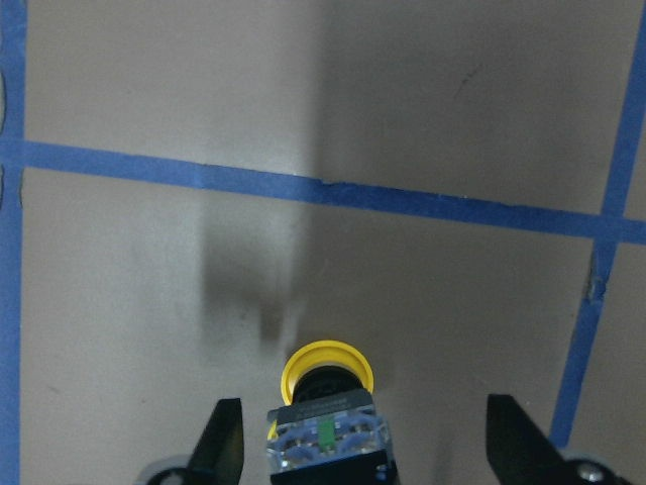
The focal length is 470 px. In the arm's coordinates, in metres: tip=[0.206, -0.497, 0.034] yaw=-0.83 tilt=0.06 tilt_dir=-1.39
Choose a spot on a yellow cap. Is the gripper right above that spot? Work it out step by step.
Yellow cap: at (321, 353)
Spot straight below the gripper: (362, 412)
Offset right in the image ~ -0.012 m
Offset up in the image ~ 0.009 m
Image right, in the arm's axes = (cos(yaw), sin(yaw)) = (cos(-0.83), sin(-0.83)) = (0.675, -0.738)
Image up, in the arm's axes = (-sin(yaw), cos(yaw)) = (0.738, 0.675)
Move = offset right * image right + offset up * image up = -0.012 * (0.675, -0.738) + 0.009 * (0.738, 0.675) = (-0.001, 0.015) m
New position = tip + move = (0.206, -0.497) + (-0.001, 0.015) = (0.205, -0.482) m
Distance to move = sqrt((-0.001)**2 + 0.015**2) = 0.015 m
Lined up (within 0.02 m)? 0.015 < 0.02, so yes
